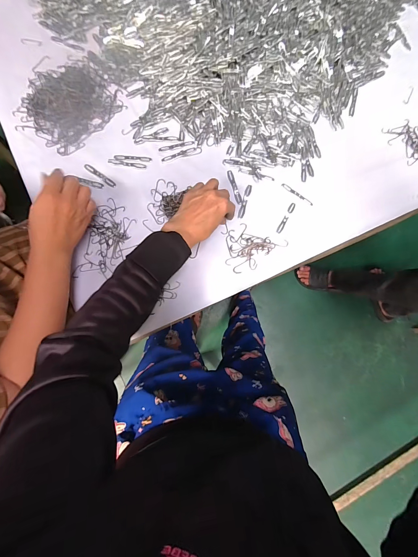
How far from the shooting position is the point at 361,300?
4.083 ft

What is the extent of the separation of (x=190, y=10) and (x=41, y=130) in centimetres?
35.6

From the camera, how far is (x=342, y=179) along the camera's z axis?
20.04 inches

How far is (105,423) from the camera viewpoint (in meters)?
0.242

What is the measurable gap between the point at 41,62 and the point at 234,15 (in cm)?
38.3

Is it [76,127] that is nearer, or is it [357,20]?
[76,127]

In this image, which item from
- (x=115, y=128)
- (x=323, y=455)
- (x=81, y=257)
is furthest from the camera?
(x=323, y=455)

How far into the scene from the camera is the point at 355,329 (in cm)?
124.2

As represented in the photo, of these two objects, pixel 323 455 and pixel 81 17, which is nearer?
pixel 81 17

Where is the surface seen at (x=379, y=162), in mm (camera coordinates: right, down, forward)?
(332, -226, 516)

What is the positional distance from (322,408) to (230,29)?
1336 mm

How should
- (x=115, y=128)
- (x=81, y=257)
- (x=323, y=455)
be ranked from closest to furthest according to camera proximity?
(x=81, y=257) < (x=115, y=128) < (x=323, y=455)

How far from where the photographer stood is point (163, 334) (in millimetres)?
638

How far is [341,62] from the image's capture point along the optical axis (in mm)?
533

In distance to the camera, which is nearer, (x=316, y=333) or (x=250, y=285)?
(x=250, y=285)

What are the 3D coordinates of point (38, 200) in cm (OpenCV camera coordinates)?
(-23.2, -10.6, 36.1)

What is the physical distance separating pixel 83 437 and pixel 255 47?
66.9cm

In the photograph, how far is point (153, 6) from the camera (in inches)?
19.70

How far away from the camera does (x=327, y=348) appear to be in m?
1.230

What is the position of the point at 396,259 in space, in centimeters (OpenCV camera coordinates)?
(94.5, -9.3, 133.6)

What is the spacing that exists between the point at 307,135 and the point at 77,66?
1.552 feet

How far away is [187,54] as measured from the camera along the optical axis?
0.494m

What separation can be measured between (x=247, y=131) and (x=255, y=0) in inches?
9.20
